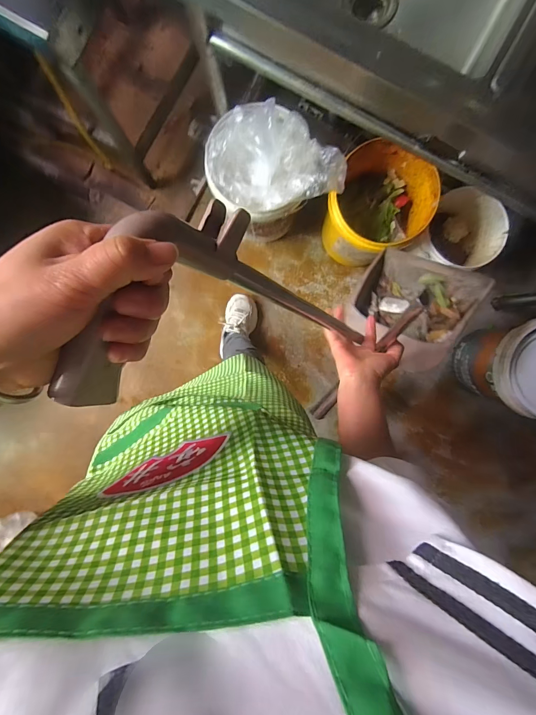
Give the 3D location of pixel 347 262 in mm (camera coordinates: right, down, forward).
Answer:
(300, -360, 1289)

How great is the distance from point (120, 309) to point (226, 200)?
0.892 metres

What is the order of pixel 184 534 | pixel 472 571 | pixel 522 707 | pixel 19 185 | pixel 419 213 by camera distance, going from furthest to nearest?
1. pixel 19 185
2. pixel 419 213
3. pixel 184 534
4. pixel 472 571
5. pixel 522 707

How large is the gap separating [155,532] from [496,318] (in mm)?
1422

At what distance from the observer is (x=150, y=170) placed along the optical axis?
125.0cm

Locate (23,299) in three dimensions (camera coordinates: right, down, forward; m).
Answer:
(-0.112, -0.026, 0.155)

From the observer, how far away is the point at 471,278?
0.777 meters

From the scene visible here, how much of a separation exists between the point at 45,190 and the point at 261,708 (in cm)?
167.4

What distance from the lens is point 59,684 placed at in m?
0.142

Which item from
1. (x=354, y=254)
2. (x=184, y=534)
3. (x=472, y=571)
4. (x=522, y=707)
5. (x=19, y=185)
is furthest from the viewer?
(x=19, y=185)

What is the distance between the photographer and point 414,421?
4.424 ft

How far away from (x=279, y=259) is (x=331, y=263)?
19.9 centimetres

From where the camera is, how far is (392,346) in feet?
1.736

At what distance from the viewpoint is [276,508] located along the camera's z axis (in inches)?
8.46

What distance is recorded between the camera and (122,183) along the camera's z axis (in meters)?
1.240

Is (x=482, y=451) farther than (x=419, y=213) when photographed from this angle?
Yes

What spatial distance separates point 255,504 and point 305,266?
118.1 cm

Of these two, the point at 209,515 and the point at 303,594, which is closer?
the point at 303,594

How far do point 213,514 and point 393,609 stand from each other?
0.112 meters

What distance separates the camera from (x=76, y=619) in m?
0.157

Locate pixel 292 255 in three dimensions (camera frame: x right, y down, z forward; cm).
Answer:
(9.5, -38.8, 129.8)

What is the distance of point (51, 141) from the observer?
3.996 feet

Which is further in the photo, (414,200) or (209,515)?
(414,200)
